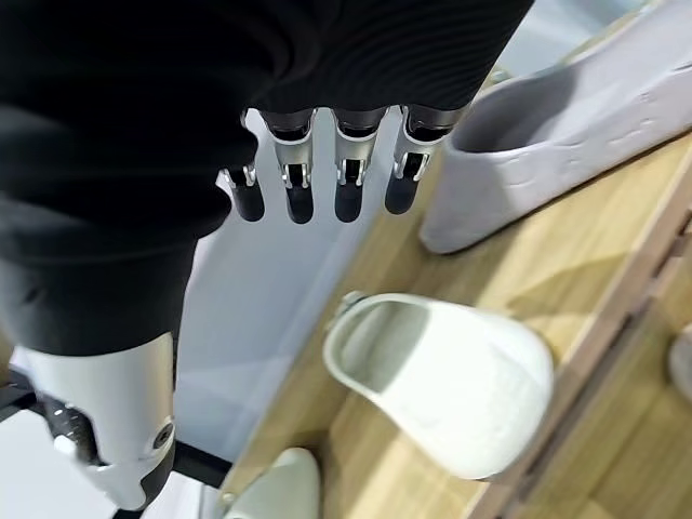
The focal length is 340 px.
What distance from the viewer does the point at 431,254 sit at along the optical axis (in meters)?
0.36

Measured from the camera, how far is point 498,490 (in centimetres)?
17.8

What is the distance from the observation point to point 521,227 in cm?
25.6

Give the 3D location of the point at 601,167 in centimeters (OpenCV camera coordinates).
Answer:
(16.8, -6.8, 21.2)

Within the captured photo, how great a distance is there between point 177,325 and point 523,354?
16.3 centimetres

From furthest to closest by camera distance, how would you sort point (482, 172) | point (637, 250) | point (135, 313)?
point (482, 172)
point (637, 250)
point (135, 313)

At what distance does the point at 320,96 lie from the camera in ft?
0.25

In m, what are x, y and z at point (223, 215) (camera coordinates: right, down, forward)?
(-0.020, -0.011, 0.063)

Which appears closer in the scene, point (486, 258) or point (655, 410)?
point (655, 410)

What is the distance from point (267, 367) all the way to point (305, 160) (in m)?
0.48

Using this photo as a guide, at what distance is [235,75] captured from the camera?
1.96 inches

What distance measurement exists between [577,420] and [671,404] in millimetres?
63

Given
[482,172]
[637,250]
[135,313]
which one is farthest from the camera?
[482,172]

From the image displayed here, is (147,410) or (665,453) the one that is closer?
(147,410)

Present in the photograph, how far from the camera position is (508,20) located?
2.49 inches

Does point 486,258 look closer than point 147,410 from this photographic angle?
No

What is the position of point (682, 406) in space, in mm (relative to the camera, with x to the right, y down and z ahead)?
(202, 74, 192)

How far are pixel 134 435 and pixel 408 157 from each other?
0.13 metres

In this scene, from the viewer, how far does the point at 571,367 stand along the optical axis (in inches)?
7.17

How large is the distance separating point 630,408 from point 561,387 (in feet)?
0.15

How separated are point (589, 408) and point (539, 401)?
0.163 ft

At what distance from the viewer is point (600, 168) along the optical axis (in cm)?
21.2

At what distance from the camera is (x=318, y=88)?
0.240ft
